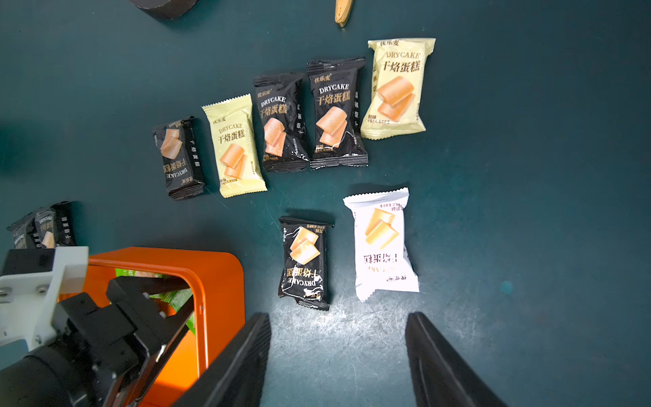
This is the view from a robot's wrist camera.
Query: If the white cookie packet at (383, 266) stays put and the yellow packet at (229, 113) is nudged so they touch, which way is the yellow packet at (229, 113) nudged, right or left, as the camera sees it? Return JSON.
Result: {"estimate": "right"}
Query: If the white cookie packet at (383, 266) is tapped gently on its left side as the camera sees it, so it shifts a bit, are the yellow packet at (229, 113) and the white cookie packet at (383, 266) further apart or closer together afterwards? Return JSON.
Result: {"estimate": "further apart"}
